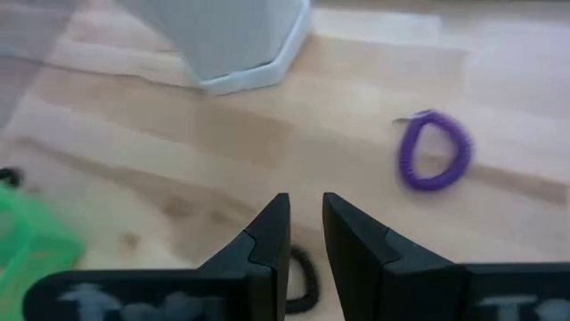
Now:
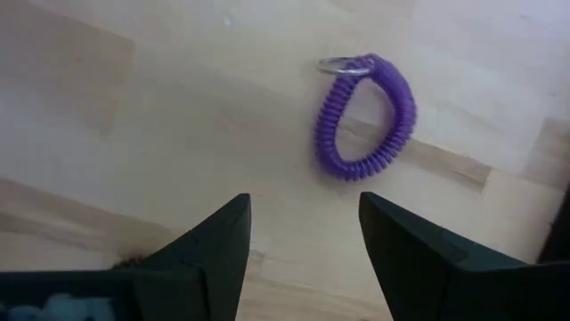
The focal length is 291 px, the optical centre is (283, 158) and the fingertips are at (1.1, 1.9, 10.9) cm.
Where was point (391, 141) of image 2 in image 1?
[456, 162]
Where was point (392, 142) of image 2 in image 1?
[457, 163]
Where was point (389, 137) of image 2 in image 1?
[455, 161]
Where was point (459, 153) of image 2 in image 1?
[528, 174]
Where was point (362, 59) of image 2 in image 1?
[423, 111]
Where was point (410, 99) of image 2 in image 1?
[464, 132]
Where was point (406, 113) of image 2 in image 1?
[464, 142]
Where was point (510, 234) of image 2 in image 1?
out of view
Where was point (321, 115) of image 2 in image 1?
[400, 149]
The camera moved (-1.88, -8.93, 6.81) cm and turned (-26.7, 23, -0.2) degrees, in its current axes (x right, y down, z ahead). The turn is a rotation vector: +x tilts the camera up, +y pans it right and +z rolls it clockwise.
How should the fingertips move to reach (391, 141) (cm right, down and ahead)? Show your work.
In image 1: (456, 162)
Lens distortion: small
Corrected for the turn = (456, 162) rotated by (26.7, -23, 0.2) degrees = (331, 25)
Disparity in y = 25 - 141 = -116 px
Pixels from centre = 25 - 158 = -133 px
Depth = (focal length · move down - pixels from centre · move ahead) / disparity = (291 · (-8.93) - (-133) · 6.81) / (-116) = (-2598.63 - (-905.73)) / (-116) = -1692.9 / (-116) = 14.6 cm
Right of the camera = (x - centre x) · depth / focal length = (391 - 283) · 14.6 / 291 = 5.4 cm
Down from the camera = (y - centre y) · depth / focal length = (141 - 158) · 14.6 / 291 = -0.9 cm
From the fingertips = (right, down, depth) - fingertips = (5.4, -0.9, 14.6) - (1.1, 1.9, 10.9) = (4.3, -2.8, 3.7) cm
Between the fingers? no
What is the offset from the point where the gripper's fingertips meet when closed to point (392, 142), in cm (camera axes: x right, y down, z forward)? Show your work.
In image 1: (457, 163)
Lens distortion: small
Corrected for the turn = (457, 163) rotated by (26.7, -23, 0.2) degrees = (331, 26)
Disparity in y = 26 - 142 = -116 px
Pixels from centre = 26 - 158 = -132 px
Depth = (focal length · move down - pixels from centre · move ahead) / disparity = (291 · (-8.93) - (-132) · 6.81) / (-116) = (-2598.63 - (-898.92)) / (-116) = -1699.71 / (-116) = 14.7 cm
Right of the camera = (x - centre x) · depth / focal length = (392 - 283) · 14.7 / 291 = 5.5 cm
Down from the camera = (y - centre y) · depth / focal length = (142 - 158) · 14.7 / 291 = -0.8 cm
From the fingertips = (right, down, depth) - fingertips = (5.5, -0.8, 14.7) - (1.1, 1.9, 10.9) = (4.4, -2.7, 3.8) cm
Between the fingers? no
